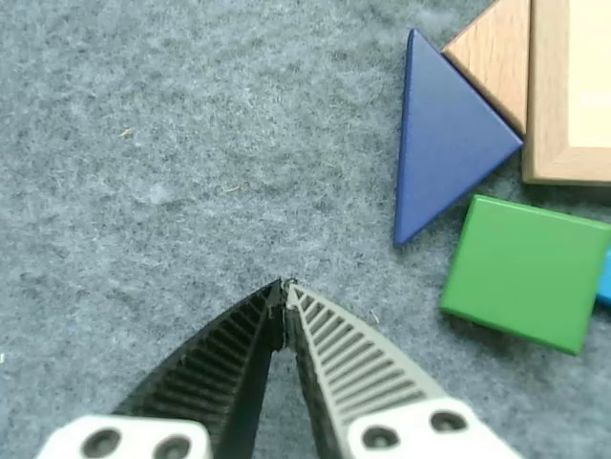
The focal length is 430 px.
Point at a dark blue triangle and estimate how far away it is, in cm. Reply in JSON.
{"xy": [454, 139], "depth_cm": 12.4}
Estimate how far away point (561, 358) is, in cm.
12.5
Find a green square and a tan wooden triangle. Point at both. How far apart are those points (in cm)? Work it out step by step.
Green square: at (527, 265), depth ≈ 11.5 cm
Tan wooden triangle: at (489, 52), depth ≈ 12.5 cm
Offset across the image ≈ 6.1 cm
Depth offset = 12.5 - 11.5 = 1.0 cm
Distance = √(offset across the image² + depth offset²) = √(6.1² + 1.0²) = 6.2 cm
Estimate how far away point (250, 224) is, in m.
0.14
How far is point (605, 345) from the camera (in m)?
0.12
